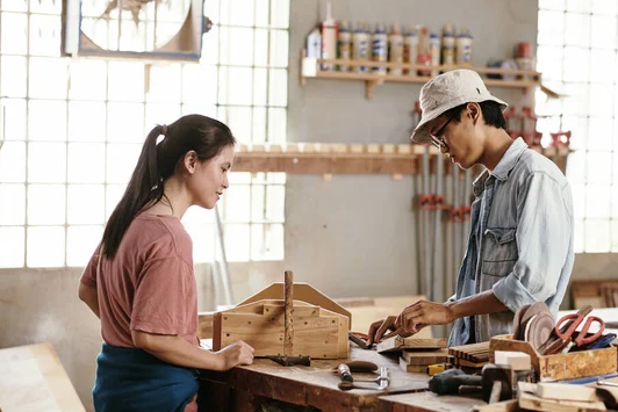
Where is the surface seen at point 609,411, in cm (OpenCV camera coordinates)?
(72, 49, 222)

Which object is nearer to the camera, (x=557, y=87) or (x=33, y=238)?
(x=33, y=238)

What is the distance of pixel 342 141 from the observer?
6.35 metres

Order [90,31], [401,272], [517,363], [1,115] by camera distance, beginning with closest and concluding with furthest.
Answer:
1. [517,363]
2. [90,31]
3. [1,115]
4. [401,272]

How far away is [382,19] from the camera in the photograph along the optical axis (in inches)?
254

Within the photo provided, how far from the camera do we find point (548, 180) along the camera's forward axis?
117 inches

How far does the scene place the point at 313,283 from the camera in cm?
629

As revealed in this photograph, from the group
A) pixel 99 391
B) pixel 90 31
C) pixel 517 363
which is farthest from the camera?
pixel 90 31

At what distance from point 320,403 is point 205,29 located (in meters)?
2.75

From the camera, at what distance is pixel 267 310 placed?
3016 millimetres

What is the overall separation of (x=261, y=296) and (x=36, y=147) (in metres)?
2.70

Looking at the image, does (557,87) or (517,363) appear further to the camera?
(557,87)

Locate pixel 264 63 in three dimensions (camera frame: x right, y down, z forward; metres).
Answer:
(-0.30, -0.96, 6.21)

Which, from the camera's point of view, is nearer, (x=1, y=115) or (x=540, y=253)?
(x=540, y=253)

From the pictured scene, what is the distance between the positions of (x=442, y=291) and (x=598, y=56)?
2.41 metres

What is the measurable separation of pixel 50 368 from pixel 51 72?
5.86 ft

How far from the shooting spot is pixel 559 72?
7237 millimetres

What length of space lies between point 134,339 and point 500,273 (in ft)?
4.02

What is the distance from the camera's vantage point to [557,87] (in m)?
7.21

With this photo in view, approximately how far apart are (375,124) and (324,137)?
0.40 meters

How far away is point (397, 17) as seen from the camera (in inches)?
256

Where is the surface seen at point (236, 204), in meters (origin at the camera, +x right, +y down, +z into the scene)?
(-0.48, -0.01, 6.19)

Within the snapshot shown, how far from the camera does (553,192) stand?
2968 millimetres
